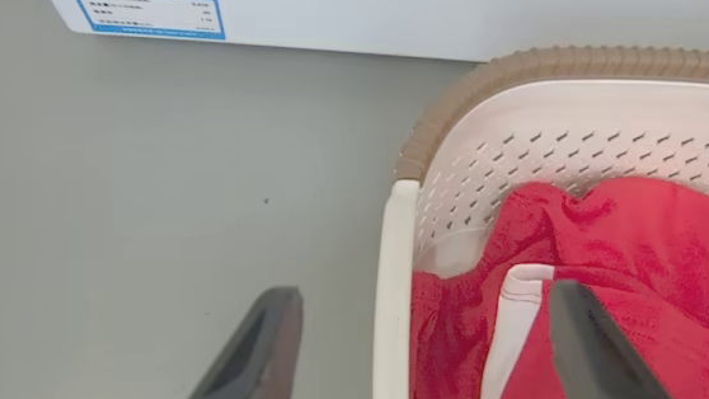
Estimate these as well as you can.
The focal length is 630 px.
[request] How much farther away does point column 352, row 79 sit than point column 627, row 134? Round it.
[reply] by 4 in
[request] How much farther away does point column 379, row 164 sit than point column 568, row 252? Round it.
[reply] by 3 in
[request] How much farther away does point column 32, row 23 sit than point column 365, row 380? Round it.
[reply] by 2 in
[request] Where along the depth axis is point column 459, row 290, counting from the camera? Round it.
[reply] About 12 in.
